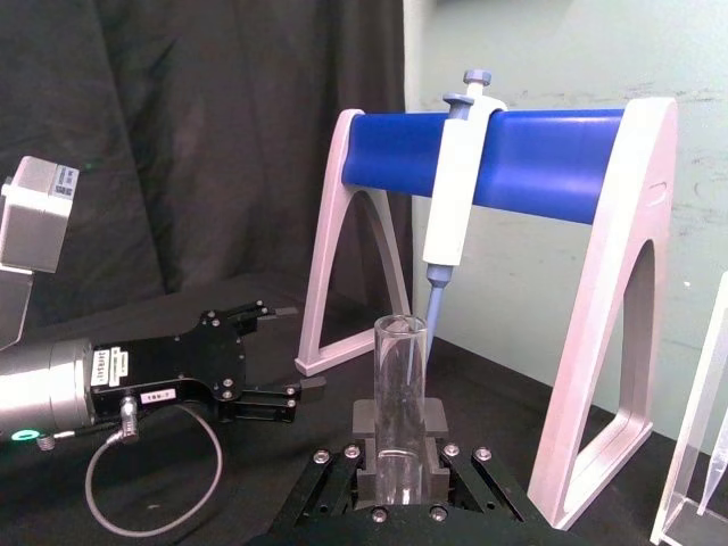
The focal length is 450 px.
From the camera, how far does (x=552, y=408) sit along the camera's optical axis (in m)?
0.296

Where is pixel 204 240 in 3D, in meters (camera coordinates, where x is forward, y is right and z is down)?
(0.722, -0.257, -0.054)

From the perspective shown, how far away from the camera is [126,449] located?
0.388 meters

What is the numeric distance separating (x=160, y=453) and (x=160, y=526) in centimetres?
7.6

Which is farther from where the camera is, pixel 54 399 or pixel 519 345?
pixel 519 345

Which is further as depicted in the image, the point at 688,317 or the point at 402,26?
the point at 402,26

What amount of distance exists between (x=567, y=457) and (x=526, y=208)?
0.163 meters

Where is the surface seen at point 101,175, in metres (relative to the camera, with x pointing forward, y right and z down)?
(0.601, -0.353, -0.133)

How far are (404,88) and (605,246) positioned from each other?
69.3 centimetres

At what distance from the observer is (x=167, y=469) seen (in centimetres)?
36.8

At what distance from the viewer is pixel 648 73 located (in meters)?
0.566

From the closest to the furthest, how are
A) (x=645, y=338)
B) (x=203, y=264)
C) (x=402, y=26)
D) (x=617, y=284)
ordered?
(x=617, y=284) < (x=645, y=338) < (x=203, y=264) < (x=402, y=26)

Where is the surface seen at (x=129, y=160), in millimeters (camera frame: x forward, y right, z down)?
(615, -324, -156)

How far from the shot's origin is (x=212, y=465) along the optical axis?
1.223 ft

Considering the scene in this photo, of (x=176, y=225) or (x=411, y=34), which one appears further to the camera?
(x=411, y=34)

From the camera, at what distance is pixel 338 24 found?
28.86 inches

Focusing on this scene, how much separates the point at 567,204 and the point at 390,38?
63.0 cm

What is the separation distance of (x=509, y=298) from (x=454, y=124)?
599 millimetres

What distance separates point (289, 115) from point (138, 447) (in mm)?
547

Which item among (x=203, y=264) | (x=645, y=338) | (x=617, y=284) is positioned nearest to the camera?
(x=617, y=284)

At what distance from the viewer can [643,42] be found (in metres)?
0.561

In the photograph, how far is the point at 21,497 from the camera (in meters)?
0.350

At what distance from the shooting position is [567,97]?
646 mm
